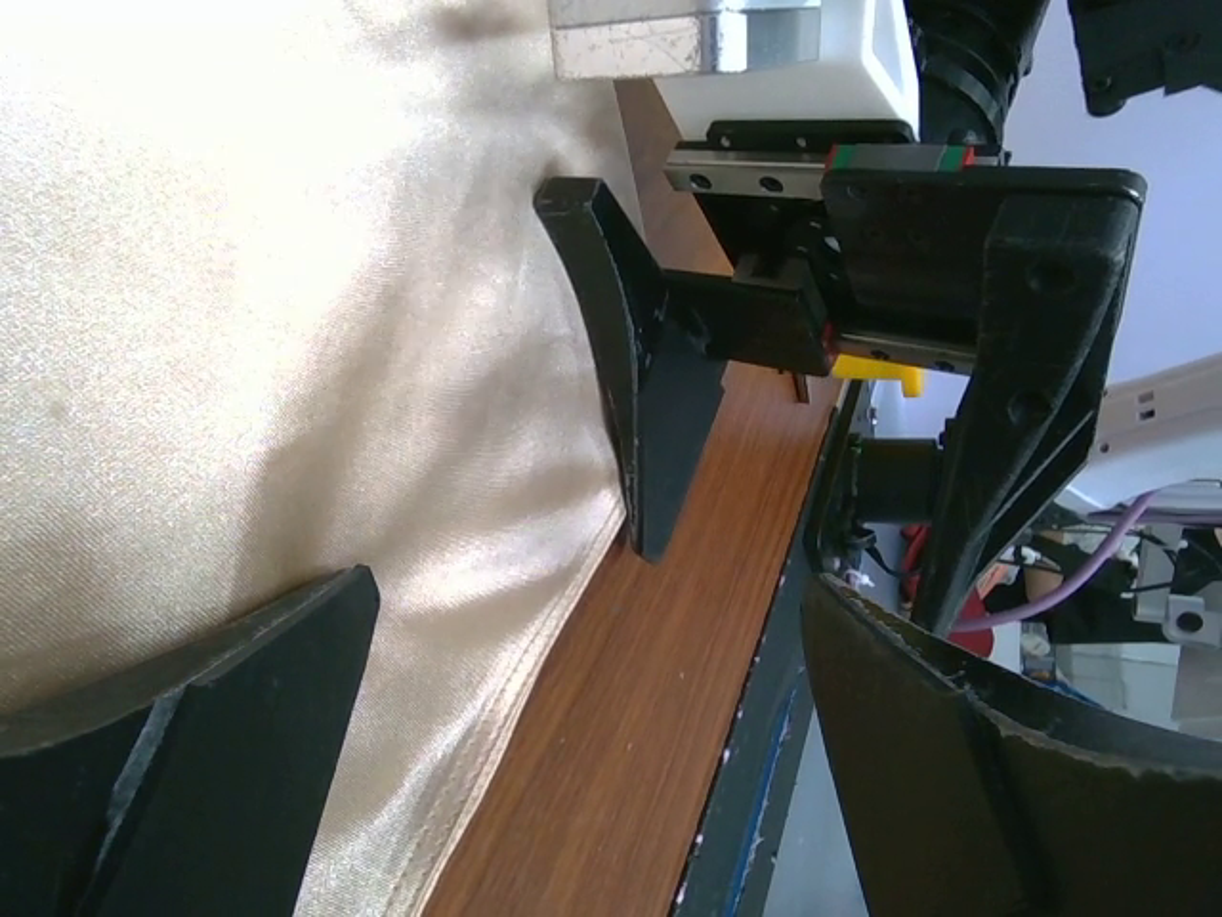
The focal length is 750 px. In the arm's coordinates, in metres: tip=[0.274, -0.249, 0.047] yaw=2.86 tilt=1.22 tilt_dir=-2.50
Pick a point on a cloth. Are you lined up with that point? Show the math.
Cloth: at (294, 352)
Going straight down, the gripper lands at: (426, 571)
Error right in the image ≈ -0.036 m
Error up in the image ≈ 0.045 m
Image right, in the arm's axes = (cos(yaw), sin(yaw)) = (cos(2.86), sin(2.86)) = (-0.961, 0.278)
Image up, in the arm's axes = (-sin(yaw), cos(yaw)) = (-0.278, -0.961)
Move = error right × image right + error up × image up = -0.036 × (-0.961, 0.278) + 0.045 × (-0.278, -0.961) = (0.022, -0.053) m
Goal = tip + move = (0.274, -0.249) + (0.022, -0.053) = (0.296, -0.302) m
Length of the move = √(0.022² + (-0.053)²) = 0.057 m
Lined up (within 0.02 m)? 0.057 ≥ 0.02, so no
